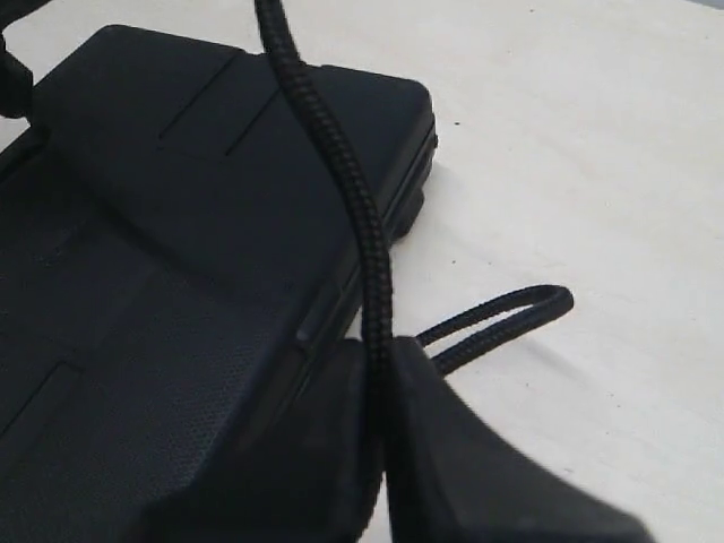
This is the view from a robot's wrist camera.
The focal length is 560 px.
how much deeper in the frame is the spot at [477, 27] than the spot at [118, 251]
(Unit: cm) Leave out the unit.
15.9

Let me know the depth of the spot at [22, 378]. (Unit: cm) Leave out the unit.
20.0

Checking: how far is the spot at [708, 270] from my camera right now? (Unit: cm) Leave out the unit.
25.9

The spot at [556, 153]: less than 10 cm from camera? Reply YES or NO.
NO.

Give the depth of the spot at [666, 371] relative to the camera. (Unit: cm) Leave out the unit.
23.4

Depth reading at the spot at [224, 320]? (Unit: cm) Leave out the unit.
20.5

